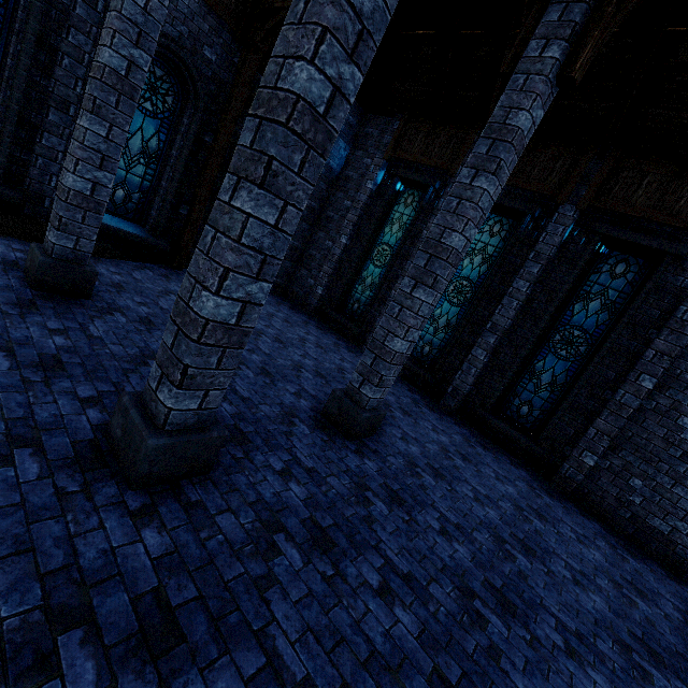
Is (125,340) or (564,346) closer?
(125,340)

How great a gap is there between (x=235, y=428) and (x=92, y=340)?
2250mm

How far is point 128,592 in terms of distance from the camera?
212cm

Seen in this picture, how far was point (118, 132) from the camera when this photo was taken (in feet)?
15.7

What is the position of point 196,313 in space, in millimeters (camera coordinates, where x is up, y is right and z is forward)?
(229, -1105, 2572)

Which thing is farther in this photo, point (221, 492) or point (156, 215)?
point (156, 215)

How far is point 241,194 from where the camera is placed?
2.41 meters

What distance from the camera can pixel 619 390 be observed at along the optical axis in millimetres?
7156

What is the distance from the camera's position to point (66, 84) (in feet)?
22.0

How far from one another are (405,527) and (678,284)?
24.8 ft

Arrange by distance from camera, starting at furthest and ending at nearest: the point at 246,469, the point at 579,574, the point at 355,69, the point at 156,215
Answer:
the point at 156,215, the point at 579,574, the point at 246,469, the point at 355,69

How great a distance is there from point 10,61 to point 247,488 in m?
8.61

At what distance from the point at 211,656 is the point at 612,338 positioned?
8.73m

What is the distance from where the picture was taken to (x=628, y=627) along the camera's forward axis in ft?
13.9

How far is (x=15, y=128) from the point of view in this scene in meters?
6.59

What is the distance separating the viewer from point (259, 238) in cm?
251

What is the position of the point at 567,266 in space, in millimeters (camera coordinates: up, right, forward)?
(1848, 5289, 8156)

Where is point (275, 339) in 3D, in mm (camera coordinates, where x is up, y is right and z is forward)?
(114, -1611, 8117)

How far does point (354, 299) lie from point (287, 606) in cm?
1012

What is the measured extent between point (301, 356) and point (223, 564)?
215 inches

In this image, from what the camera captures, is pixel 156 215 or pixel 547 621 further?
pixel 156 215

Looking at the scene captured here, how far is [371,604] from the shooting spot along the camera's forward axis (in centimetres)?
284

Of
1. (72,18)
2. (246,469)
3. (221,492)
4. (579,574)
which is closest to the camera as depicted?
(221,492)
